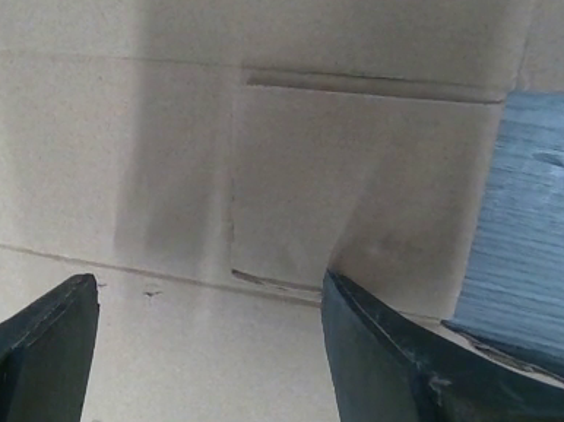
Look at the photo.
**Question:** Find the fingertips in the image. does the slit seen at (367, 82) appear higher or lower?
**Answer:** The slit seen at (367, 82) is higher in the image.

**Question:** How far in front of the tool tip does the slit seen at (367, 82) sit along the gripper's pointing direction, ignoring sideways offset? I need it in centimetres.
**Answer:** Approximately 2.2 cm.

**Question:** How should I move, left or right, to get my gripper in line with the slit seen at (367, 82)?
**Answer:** Right, as far as I can tell.

